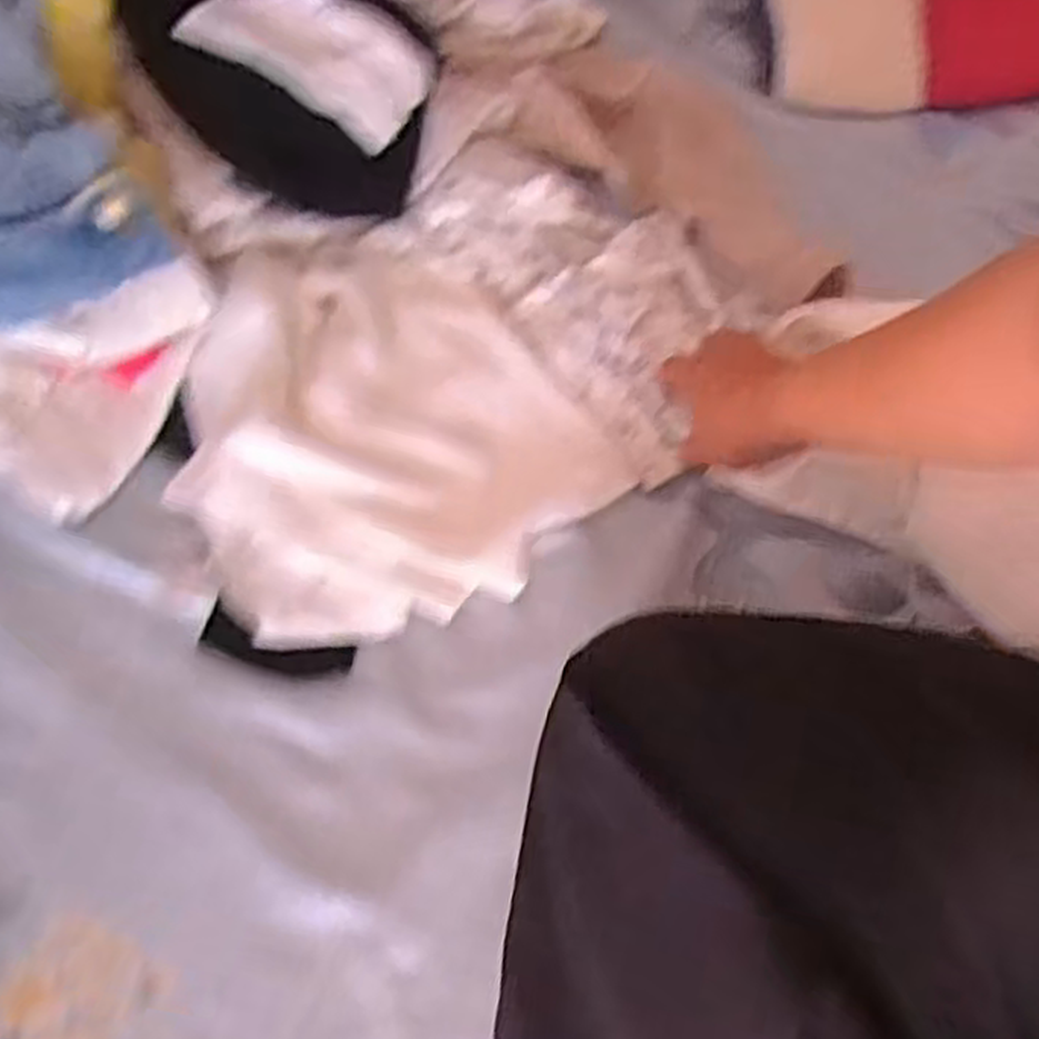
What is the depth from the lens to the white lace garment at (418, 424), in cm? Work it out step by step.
Edges: (181, 510), (709, 276)
Real span parallel to the image plane ≈ 38.5 cm
Span in the image = √((709 - 181)² + (510 - 276)²) = 578 px
Focal length ≈ 1000 px
Depth = focal length · real span / span in the image = 1000 · 38.5 / 578 = 66.6 cm
